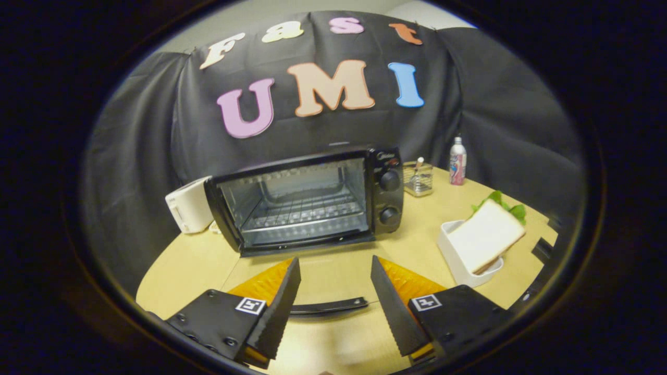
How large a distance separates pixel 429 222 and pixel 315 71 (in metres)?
0.79

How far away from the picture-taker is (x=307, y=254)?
30.8 cm

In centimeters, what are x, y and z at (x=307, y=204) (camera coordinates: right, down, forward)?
(-7.7, 3.0, 42.8)

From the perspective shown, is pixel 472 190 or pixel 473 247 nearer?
pixel 473 247

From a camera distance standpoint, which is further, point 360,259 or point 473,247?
point 360,259

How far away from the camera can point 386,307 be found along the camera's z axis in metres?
0.08

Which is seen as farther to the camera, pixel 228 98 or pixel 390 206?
pixel 228 98

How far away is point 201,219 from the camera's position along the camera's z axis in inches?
16.57

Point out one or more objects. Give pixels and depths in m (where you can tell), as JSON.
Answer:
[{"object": "wire basket", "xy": [419, 178]}, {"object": "table", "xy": [338, 276], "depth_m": 0.245}, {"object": "bottle", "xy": [457, 161], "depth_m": 0.487}, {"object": "dish", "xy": [458, 260], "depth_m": 0.176}, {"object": "toaster oven", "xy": [308, 200], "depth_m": 0.450}, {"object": "sandwich", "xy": [485, 234]}]

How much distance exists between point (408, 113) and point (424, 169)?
17.36 inches

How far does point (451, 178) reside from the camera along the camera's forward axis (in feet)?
1.75

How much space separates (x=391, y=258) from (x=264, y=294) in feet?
0.78

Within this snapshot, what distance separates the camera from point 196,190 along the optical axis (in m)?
0.41

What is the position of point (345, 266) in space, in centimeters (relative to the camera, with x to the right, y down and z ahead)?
(1.3, 14.0, 26.5)

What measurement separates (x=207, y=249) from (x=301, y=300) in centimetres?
32.2

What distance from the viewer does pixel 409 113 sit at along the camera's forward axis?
2.270 feet

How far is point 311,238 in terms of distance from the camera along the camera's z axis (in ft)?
0.99

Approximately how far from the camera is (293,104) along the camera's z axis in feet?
2.02
